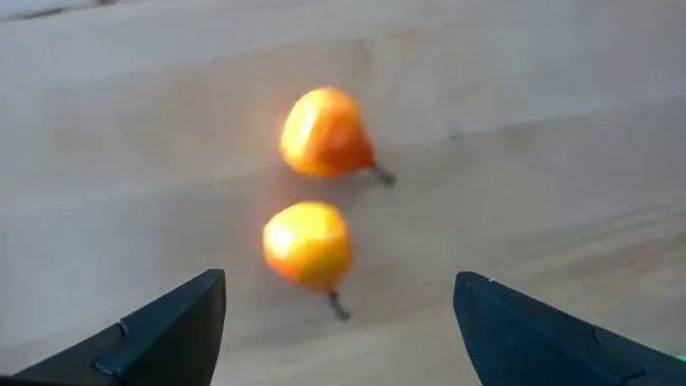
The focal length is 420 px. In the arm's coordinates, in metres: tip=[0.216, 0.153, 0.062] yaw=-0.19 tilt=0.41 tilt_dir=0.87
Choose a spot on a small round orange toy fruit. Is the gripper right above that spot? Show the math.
Small round orange toy fruit: pixel (308, 248)
Where the gripper would land: (311, 279)
Error right in the image ≈ -0.002 m
Error up in the image ≈ 0.011 m
Image right, in the arm's axes = (cos(yaw), sin(yaw)) = (cos(-0.19), sin(-0.19)) = (0.982, -0.189)
Image up, in the arm's axes = (-sin(yaw), cos(yaw)) = (0.189, 0.982)
Move = error right × image right + error up × image up = -0.002 × (0.982, -0.189) + 0.011 × (0.189, 0.982) = (0.000, 0.011) m
Target = tip + move = (0.216, 0.153) + (0.000, 0.011) = (0.216, 0.164) m
Distance to move = √(0.000² + 0.011²) = 0.011 m
Lined up (within 0.02 m)? 0.011 < 0.02, so yes
